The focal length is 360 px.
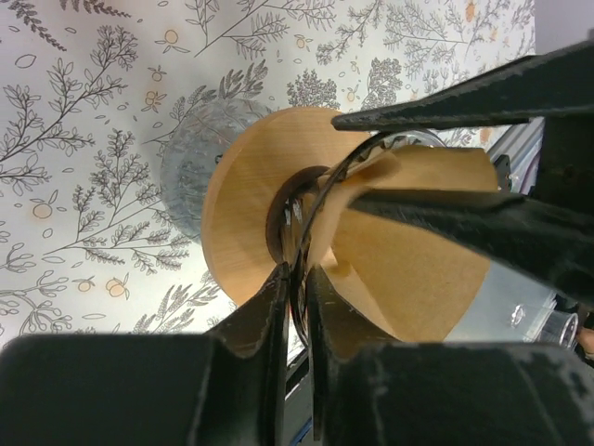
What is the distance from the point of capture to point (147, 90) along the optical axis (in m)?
0.234

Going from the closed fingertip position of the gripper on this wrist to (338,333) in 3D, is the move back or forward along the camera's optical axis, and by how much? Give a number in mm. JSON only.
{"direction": "back", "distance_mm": 70}

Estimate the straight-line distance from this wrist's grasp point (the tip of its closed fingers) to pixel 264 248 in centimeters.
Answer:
3.8

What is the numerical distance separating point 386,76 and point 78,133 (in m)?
0.284

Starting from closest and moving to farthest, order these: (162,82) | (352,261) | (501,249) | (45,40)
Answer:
(501,249) < (352,261) < (45,40) < (162,82)

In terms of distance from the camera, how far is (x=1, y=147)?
0.195 m

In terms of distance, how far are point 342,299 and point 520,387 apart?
2.85 inches

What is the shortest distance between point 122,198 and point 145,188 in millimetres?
16

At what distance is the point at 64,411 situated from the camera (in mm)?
30

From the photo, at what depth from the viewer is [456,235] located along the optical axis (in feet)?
0.339

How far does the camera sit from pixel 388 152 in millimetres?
142

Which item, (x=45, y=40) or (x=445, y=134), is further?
(x=445, y=134)

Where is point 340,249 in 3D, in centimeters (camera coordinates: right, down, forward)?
(1.7, 1.1, 16.4)

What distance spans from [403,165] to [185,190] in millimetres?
163

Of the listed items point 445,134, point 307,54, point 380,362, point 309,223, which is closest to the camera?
point 380,362

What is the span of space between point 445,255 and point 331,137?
3.15 inches

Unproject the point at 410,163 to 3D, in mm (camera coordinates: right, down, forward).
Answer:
(44, -24, 147)

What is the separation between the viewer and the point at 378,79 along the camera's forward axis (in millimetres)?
362

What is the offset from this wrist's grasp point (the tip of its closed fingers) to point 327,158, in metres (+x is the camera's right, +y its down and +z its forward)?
(0.014, -0.053, 0.034)

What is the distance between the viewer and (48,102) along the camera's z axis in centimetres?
20.3

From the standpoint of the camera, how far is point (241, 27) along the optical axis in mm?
263

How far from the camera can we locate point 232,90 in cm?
27.0

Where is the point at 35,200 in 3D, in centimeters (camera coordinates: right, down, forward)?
(-15.5, -1.4, 21.0)

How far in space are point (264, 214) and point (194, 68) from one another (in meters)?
0.137

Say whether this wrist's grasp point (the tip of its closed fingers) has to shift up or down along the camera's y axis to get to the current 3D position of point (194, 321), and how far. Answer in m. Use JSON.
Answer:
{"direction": "down", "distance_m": 0.059}

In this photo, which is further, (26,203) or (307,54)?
(307,54)

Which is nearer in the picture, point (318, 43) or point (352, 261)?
point (352, 261)
